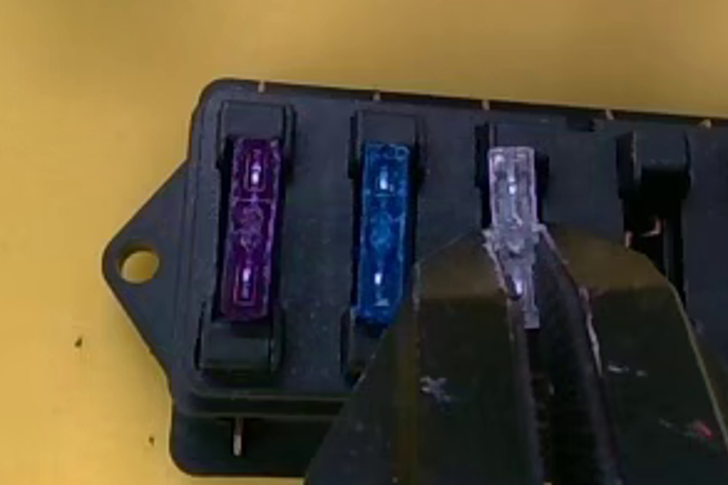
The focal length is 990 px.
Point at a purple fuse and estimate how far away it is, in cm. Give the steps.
Location: (257, 155)
Endpoints: (242, 318), (259, 140)
Apparent span = √((259 − 242)² + (318 − 140)²) = 179 px
Real span ≈ 2.1 cm
Distance = focal length × real span / apparent span = 990 × 2.1 / 179 = 11.6 cm
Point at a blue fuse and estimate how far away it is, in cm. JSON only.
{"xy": [388, 165], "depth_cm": 11.8}
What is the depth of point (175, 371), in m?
0.112
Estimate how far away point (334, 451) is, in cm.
6.8
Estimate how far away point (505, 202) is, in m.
0.110
